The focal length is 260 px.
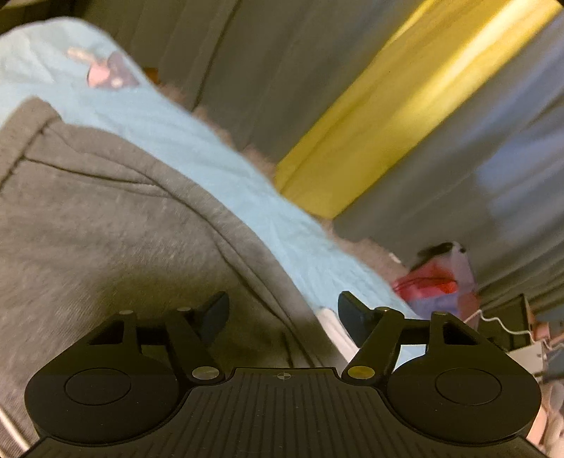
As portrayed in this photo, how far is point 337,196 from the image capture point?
106.4cm

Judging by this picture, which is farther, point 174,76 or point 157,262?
point 174,76

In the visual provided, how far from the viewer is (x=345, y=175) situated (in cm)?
98.1

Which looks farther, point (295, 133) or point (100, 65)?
point (295, 133)

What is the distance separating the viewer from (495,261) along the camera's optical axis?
42.98 inches

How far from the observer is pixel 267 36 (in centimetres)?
68.7

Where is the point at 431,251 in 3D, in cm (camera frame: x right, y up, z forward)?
(73.3, -5.7, 114.8)

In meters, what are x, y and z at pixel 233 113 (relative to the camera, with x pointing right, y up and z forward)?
(-0.189, 0.493, 0.949)

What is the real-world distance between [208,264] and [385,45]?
2.734ft

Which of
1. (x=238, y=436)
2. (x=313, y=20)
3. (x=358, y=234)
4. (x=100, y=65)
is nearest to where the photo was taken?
(x=238, y=436)

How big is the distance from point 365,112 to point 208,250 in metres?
0.806

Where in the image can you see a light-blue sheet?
(211, 148)

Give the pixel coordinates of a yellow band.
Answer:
[387, 116]

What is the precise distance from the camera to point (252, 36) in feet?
2.280

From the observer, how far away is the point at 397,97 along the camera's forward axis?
0.696m

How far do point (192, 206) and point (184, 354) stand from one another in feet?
0.389

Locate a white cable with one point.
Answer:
(497, 319)

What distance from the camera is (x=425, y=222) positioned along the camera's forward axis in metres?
1.068

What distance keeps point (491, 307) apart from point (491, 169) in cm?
89.0

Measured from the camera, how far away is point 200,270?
15.9 cm
